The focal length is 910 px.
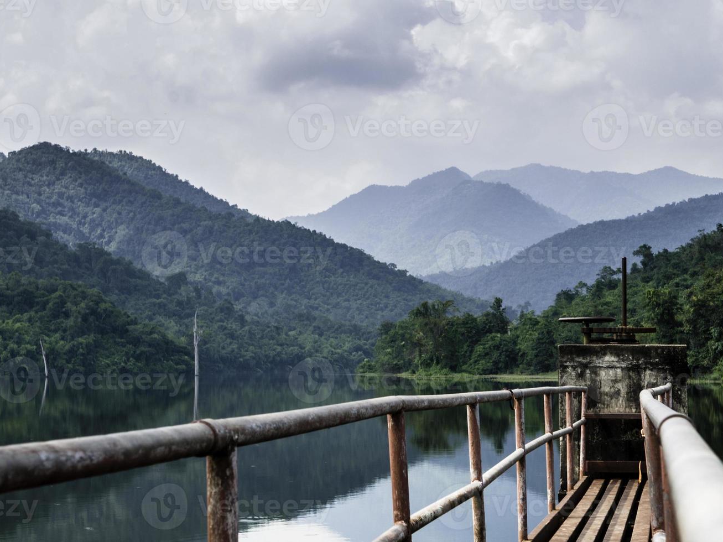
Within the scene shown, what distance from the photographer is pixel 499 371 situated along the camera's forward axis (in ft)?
224

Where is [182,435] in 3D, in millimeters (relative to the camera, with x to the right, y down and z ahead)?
(-266, 245, 1350)

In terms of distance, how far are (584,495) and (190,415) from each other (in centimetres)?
3520

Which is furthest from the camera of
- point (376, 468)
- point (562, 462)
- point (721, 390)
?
point (721, 390)

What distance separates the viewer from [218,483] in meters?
1.51

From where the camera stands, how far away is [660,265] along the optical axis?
71.8 m

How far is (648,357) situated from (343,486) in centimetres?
1831

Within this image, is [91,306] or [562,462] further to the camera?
[91,306]

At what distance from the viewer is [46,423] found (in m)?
36.7

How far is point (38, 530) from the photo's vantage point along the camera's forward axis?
18.6m

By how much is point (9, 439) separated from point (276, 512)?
1347 centimetres

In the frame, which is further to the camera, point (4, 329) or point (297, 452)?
point (4, 329)

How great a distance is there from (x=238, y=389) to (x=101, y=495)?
143ft

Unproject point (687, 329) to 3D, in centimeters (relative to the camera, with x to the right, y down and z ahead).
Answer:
(1749, 316, 4908)

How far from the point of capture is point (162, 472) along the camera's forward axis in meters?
27.8

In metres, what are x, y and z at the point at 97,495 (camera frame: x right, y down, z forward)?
(-6.65, 5.65, 22.86)

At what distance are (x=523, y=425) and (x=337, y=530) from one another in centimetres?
1521

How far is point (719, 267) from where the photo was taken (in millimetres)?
59924

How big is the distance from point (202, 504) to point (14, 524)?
4.88 meters

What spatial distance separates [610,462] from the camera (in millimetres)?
7782

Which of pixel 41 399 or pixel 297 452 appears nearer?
pixel 297 452

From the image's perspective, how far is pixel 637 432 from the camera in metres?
7.69

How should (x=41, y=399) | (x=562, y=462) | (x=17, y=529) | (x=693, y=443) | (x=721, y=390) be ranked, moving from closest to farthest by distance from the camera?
(x=693, y=443), (x=562, y=462), (x=17, y=529), (x=721, y=390), (x=41, y=399)
